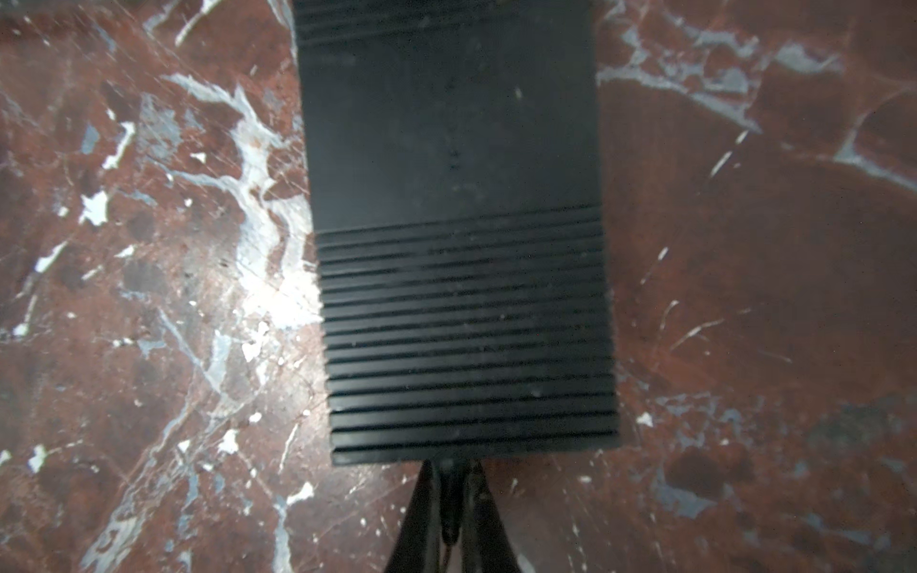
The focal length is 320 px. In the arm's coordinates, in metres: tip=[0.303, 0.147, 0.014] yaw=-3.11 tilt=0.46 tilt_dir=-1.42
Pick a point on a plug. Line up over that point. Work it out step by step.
Plug: at (449, 506)
Spot straight below the gripper: (444, 460)
Gap right in the picture ≈ 0.002 m
Gap up in the picture ≈ -0.001 m
Picture right, in the arm's axes = (cos(yaw), sin(yaw)) = (cos(-3.11), sin(-3.11)) = (-1.000, -0.032)
Picture up, in the arm's axes = (-sin(yaw), cos(yaw)) = (0.032, -1.000)
Move = gap right * picture right + gap up * picture up = 0.002 * (-1.000, -0.032) + (-0.001) * (0.032, -1.000) = (-0.002, 0.001) m
New position = tip + move = (0.303, 0.147) + (-0.002, 0.001) = (0.301, 0.148) m
Distance to move = sqrt((-0.002)^2 + 0.001^2) = 0.002 m
Lined up to begin with (within 0.02 m)? 0.002 < 0.02, so yes
